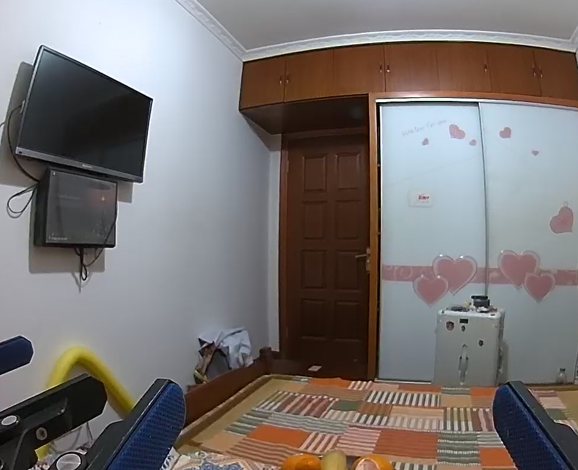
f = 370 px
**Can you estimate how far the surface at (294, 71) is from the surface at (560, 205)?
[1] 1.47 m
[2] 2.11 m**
[2]

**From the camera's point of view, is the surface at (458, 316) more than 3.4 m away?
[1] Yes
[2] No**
[2]

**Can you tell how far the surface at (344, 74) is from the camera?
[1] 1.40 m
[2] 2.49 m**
[2]

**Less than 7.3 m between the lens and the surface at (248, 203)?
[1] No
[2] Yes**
[2]

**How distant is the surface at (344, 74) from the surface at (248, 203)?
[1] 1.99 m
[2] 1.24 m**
[2]

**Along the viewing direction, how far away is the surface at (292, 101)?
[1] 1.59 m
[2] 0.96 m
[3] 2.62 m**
[3]

